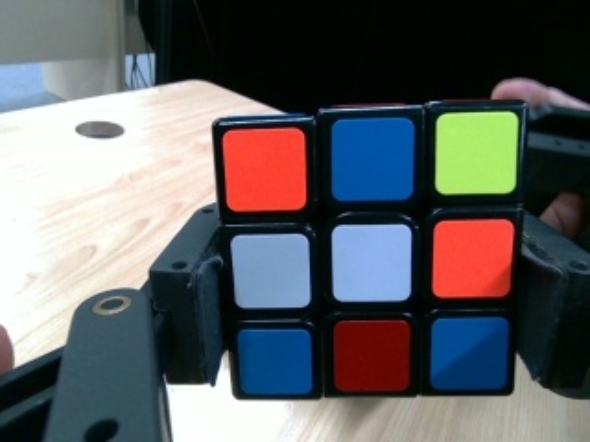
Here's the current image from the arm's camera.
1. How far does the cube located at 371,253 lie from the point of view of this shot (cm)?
8.0 cm
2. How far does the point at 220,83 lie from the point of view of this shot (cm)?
148.0 cm
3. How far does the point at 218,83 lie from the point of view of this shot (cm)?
148.7 cm
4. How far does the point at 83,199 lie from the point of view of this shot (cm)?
34.4 cm
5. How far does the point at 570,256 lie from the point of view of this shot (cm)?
7.2 cm
